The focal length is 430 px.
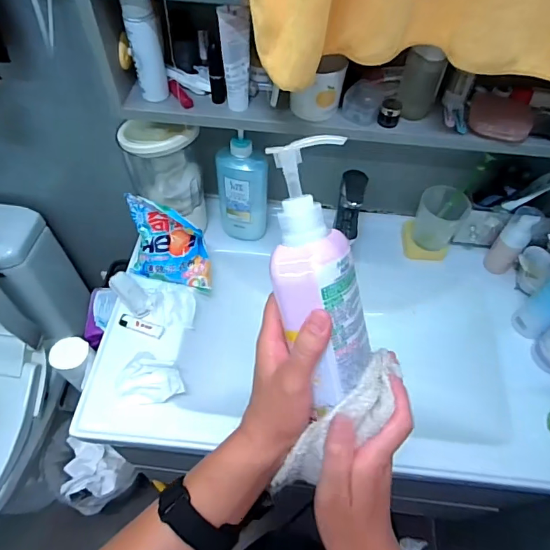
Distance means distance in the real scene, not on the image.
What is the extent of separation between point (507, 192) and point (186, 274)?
57.8 centimetres

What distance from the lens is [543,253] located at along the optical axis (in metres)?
0.827

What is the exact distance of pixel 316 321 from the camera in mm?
309

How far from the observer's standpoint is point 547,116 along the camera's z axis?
1.959ft

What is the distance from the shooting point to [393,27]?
44.0 centimetres

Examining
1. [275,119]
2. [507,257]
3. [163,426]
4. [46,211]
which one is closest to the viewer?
[275,119]

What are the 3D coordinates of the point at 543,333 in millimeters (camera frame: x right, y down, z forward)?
(442, 96, 707)

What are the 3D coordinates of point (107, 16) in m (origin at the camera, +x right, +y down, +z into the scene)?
(-0.203, -0.312, 0.519)

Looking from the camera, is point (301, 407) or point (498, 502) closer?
point (301, 407)

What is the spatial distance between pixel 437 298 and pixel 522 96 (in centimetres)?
39.7

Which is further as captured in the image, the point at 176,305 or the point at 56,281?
the point at 56,281

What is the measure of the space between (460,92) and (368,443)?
19.92 inches

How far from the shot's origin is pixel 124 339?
28.54 inches

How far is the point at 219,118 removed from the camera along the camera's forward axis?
2.013 ft

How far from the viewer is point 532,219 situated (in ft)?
2.392

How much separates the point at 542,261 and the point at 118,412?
82.1 centimetres

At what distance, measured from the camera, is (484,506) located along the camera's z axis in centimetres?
93.9

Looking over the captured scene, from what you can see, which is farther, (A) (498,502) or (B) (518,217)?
(A) (498,502)

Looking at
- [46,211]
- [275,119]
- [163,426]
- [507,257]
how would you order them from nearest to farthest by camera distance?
[275,119] < [163,426] < [507,257] < [46,211]

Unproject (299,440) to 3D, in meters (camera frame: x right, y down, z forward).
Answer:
(0.020, 0.134, 0.348)

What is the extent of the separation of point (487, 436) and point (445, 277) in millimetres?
299

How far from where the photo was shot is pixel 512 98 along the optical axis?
0.620 m

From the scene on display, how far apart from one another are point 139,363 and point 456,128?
0.578 metres
